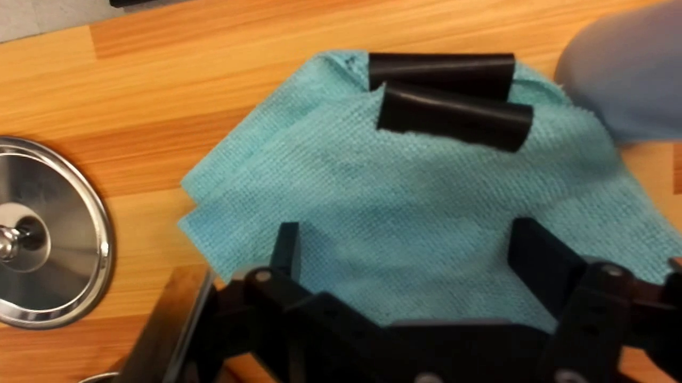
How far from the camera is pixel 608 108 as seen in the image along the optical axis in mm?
128

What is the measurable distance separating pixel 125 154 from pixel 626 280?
0.660ft

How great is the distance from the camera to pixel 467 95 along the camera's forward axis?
14.4 centimetres

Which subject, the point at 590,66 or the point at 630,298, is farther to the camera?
the point at 590,66

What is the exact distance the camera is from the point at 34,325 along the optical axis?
20.5 cm

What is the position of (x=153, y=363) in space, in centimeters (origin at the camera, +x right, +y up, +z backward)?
(-3.9, -3.6, -8.1)

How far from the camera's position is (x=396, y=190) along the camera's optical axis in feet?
0.517

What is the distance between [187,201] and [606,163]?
17.6 centimetres

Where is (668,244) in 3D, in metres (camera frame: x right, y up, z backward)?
(0.119, -0.019, -0.143)

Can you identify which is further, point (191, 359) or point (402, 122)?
point (402, 122)

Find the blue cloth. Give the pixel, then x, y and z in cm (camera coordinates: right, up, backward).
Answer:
[383,180], at (1.7, 0.5, -15.7)

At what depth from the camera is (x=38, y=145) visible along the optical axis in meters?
0.186

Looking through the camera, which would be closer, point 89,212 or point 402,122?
point 402,122

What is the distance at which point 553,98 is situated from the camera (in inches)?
5.74

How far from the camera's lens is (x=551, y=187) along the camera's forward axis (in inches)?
5.84

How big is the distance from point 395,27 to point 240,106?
7.4 cm

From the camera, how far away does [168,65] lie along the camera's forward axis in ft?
0.566

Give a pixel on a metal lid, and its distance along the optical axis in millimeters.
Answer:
(50,234), 195 millimeters

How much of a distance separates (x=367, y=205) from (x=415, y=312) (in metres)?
0.053
